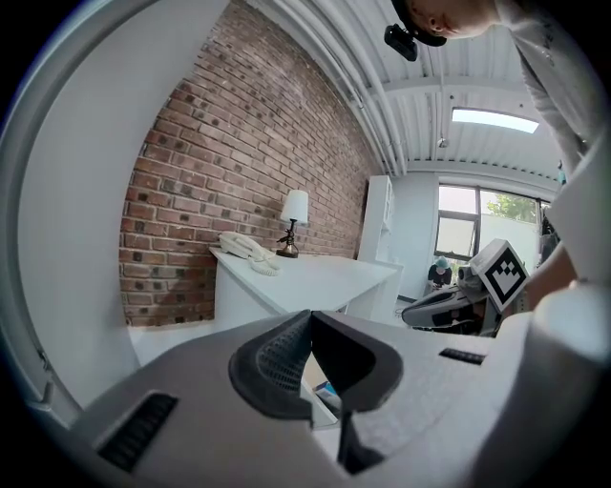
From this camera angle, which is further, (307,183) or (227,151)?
(307,183)

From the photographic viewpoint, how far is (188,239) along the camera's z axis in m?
0.517

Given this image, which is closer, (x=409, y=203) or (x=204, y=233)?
(x=204, y=233)

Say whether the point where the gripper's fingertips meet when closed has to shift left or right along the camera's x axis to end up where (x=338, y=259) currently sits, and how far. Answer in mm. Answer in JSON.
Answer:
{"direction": "right", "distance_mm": 252}

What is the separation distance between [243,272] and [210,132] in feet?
2.107

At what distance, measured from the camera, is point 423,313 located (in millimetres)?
169

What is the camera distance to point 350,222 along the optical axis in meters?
1.672

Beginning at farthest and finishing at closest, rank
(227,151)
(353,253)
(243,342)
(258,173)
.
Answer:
1. (353,253)
2. (258,173)
3. (227,151)
4. (243,342)

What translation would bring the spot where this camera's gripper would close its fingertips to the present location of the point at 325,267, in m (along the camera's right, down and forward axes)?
(0.080, 0.074, 0.600)

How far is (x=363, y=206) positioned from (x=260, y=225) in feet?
5.216

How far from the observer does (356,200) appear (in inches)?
67.89

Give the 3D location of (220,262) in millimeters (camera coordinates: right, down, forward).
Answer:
(-345, 82, 518)

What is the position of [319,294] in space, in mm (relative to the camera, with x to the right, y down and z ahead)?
(28, 124, 329)

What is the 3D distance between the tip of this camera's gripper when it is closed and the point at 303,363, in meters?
0.045

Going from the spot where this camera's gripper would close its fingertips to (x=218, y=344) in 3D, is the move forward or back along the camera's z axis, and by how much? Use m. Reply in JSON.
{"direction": "back", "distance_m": 0.050}

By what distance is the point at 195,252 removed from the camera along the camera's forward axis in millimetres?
545

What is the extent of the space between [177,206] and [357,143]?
6.374 feet

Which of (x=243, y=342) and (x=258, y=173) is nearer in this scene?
(x=243, y=342)

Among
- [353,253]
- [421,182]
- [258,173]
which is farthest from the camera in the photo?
[421,182]

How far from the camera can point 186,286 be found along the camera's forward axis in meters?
0.525

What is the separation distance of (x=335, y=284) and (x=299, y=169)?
0.818m

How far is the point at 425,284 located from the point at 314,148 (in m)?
2.848

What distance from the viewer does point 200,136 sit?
46.0 cm

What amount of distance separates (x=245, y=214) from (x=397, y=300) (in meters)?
2.815

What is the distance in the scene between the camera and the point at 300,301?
0.873 ft

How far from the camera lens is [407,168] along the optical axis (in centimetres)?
244.5

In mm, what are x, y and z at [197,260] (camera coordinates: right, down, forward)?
(-496, 85, 555)
